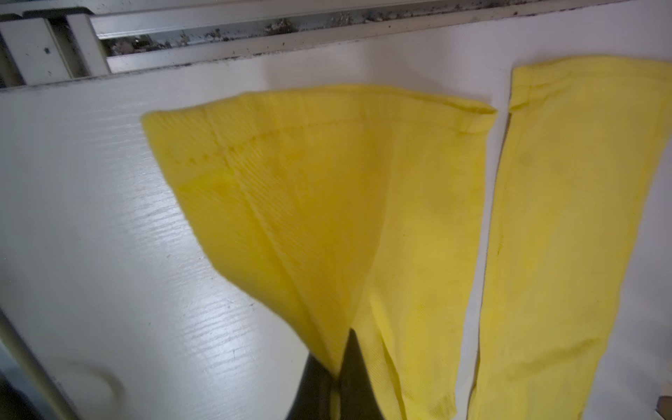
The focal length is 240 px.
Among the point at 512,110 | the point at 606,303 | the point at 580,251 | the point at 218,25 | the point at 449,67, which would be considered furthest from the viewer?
the point at 606,303

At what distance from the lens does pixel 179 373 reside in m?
0.164

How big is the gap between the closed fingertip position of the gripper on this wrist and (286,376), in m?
0.126

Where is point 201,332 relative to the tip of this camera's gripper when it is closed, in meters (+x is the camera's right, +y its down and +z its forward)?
(-0.091, 0.029, 0.067)

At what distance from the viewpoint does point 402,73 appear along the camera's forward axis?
158 mm

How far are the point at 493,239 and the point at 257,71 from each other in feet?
0.743

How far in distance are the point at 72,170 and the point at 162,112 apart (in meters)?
0.054

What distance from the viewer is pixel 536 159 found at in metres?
0.205

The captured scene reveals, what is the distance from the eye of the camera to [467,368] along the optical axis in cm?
24.5

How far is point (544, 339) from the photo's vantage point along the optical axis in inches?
10.63

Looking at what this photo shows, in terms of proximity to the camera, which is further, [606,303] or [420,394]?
[606,303]

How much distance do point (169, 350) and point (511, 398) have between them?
14.40 inches

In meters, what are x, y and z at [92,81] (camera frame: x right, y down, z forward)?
(-0.122, -0.060, 0.117)

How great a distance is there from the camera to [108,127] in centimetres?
12.3

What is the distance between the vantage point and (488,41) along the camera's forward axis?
6.65 inches

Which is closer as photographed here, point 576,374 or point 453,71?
point 453,71

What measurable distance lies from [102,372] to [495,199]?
311 mm

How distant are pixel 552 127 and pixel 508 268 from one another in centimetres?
12.4

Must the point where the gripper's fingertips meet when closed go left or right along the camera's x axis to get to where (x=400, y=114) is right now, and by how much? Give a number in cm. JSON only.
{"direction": "right", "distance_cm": 4.5}

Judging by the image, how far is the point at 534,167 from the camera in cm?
20.6

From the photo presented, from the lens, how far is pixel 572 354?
0.294 meters

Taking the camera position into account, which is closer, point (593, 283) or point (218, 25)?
point (218, 25)

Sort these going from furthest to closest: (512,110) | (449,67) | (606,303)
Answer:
(606,303), (512,110), (449,67)

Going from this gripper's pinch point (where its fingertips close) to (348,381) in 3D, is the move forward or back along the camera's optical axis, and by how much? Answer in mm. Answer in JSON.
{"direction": "back", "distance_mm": 28}

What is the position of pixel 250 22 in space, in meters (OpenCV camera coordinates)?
(-0.054, -0.110, 0.147)

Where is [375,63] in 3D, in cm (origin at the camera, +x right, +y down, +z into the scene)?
(2.6, -8.8, 15.1)

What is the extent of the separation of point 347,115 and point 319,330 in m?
0.114
